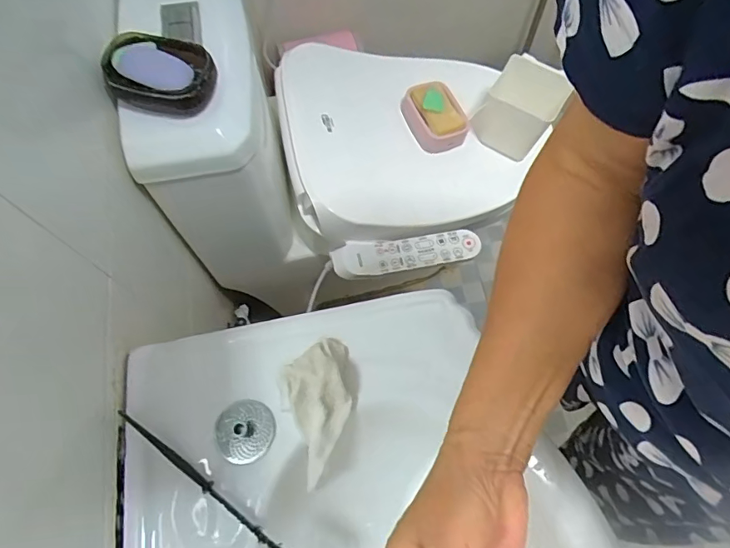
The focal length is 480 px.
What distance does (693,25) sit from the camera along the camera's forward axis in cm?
17.6

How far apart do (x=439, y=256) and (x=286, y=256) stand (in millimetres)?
267

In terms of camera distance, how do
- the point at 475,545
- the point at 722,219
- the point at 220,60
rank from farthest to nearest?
the point at 220,60, the point at 475,545, the point at 722,219

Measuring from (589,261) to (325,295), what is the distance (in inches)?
34.48

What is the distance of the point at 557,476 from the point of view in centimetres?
40.9

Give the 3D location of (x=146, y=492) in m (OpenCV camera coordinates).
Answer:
(-0.195, 0.195, 0.428)

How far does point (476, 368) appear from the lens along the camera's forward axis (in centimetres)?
31.7

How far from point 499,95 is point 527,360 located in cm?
59.3

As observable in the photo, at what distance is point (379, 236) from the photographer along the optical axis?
79.9 centimetres

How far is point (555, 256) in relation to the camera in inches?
11.78

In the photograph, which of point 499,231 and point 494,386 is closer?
point 494,386

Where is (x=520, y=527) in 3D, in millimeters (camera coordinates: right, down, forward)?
(94, 153, 290)

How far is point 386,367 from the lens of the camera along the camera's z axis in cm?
46.6

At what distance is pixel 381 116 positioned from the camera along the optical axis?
105.2cm

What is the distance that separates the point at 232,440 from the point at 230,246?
15.35 inches

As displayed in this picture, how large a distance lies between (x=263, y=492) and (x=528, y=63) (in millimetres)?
743

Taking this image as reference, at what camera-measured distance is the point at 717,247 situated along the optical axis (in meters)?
0.18

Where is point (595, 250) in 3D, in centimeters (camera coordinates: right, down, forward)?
(14.4, -1.5, 29.9)

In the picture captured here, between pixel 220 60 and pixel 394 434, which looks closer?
pixel 394 434

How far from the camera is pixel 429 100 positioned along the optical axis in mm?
832

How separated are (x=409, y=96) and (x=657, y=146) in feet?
2.20

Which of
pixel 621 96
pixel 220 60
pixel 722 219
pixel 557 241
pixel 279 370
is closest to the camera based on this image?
pixel 722 219

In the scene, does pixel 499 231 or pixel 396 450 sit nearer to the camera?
pixel 396 450
